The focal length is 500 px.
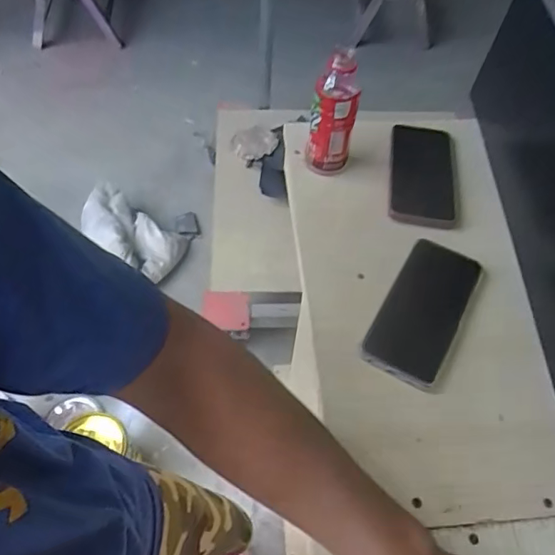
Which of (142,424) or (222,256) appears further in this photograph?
(222,256)

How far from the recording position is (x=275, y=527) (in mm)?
1197

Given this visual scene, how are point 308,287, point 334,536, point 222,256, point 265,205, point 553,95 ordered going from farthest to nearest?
point 222,256 > point 265,205 > point 553,95 > point 308,287 > point 334,536

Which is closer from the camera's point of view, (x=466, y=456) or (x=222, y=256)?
(x=466, y=456)

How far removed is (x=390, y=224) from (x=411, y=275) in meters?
0.066

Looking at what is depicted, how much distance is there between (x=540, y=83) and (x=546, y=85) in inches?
0.64

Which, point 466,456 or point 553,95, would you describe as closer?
point 466,456

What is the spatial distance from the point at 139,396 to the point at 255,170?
1235 millimetres

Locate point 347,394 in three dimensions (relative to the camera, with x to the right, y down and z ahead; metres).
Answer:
(0.064, 0.106, 0.452)

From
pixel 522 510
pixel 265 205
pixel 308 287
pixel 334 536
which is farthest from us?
pixel 265 205

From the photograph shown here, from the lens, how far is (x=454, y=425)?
44.4 cm

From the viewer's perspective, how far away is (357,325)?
48.7 centimetres

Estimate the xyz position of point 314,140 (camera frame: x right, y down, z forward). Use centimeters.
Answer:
(4.3, -16.0, 57.9)

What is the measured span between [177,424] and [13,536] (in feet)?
0.346

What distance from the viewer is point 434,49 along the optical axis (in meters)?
2.067

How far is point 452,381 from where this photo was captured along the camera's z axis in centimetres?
46.2

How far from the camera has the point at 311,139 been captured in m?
0.581

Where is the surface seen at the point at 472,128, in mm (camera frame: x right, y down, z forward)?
(262, -199, 665)

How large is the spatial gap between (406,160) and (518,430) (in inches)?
16.95

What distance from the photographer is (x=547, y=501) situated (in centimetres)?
40.8

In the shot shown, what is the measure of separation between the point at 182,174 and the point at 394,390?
54.07 inches

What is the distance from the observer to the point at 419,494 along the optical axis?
40.6 centimetres

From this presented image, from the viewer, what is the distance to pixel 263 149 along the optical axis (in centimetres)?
153.9
